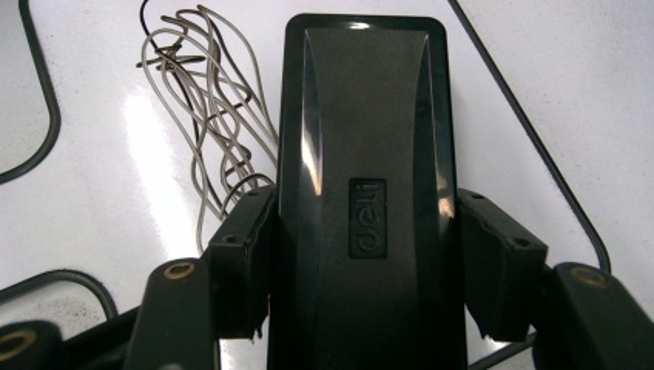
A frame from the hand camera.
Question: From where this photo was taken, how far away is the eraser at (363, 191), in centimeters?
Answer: I'd estimate 7.9 centimeters.

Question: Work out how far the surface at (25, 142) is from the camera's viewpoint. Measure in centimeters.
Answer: 12.4 centimeters.

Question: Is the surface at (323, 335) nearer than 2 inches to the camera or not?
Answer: Nope

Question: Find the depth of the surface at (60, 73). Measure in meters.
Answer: I'd estimate 0.128 meters.

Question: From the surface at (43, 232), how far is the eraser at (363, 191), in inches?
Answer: About 4.4 inches apart.

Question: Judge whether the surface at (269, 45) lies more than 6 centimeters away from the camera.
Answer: Yep

